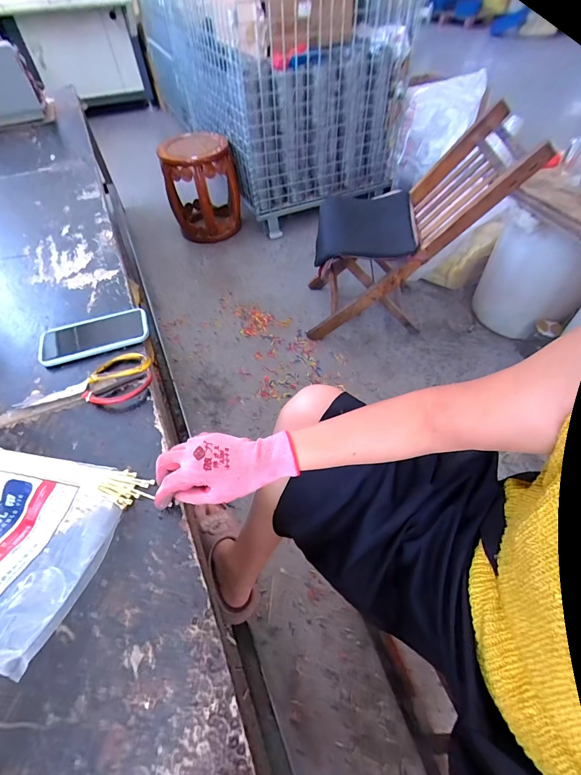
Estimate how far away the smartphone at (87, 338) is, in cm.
58.0
